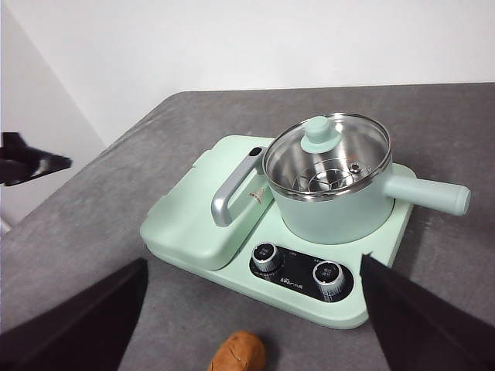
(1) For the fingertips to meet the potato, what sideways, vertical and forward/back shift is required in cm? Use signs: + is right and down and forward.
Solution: [-1.8, +23.9, +18.6]
